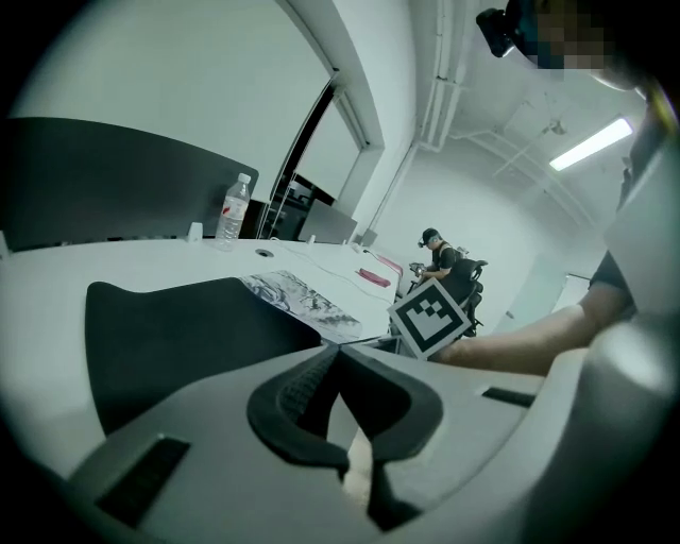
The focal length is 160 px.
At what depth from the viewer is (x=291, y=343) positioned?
0.829ft

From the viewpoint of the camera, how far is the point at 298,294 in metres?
0.41

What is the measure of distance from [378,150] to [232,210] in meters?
1.54

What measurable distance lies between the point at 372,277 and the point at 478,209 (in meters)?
2.57

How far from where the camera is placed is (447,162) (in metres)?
2.05

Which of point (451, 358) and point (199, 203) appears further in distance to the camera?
point (199, 203)

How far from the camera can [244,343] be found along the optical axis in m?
0.21

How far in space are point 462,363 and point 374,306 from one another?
428mm

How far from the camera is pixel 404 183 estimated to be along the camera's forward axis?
7.679 feet

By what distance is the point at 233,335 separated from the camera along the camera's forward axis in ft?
0.68

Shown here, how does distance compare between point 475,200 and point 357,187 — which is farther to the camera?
point 475,200

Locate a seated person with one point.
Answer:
[442,259]

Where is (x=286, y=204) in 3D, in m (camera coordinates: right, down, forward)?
(-0.351, -0.436, 0.998)

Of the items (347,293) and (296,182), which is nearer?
(347,293)

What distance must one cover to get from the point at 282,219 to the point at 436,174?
2566mm

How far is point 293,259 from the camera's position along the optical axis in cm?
60.9

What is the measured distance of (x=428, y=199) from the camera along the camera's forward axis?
225.7cm

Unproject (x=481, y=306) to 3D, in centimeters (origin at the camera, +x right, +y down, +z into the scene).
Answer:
(243.2, 62.9, 216.7)
